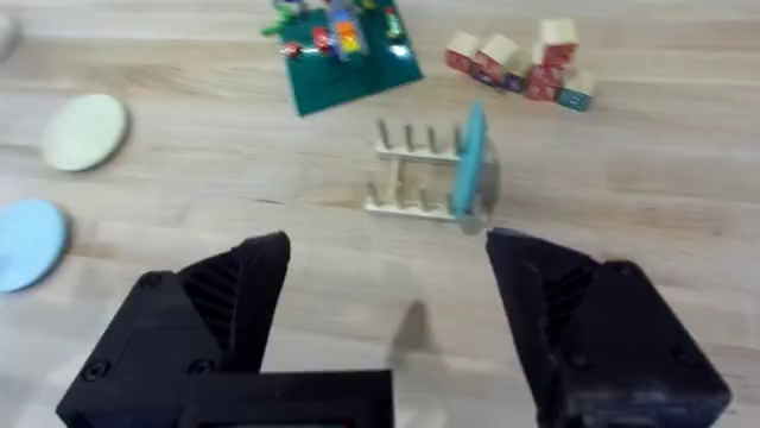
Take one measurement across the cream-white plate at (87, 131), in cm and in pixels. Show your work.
Physical size ~ 11.8 cm
Edge pixels: (53, 166), (119, 99)
Size in the image = sqrt((119 - 53)**2 + (166 - 99)**2) = 94 px
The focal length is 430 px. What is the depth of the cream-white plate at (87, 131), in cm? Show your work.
Depth = focal length * physical size / size in the image = 430 * 11.8 / 94 = 54.0 cm
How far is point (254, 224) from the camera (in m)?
0.49
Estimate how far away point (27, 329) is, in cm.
48.5
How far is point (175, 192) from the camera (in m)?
0.52
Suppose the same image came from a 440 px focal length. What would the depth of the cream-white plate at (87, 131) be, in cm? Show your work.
Depth = focal length * physical size / size in the image = 440 * 11.8 / 94 = 55.2 cm
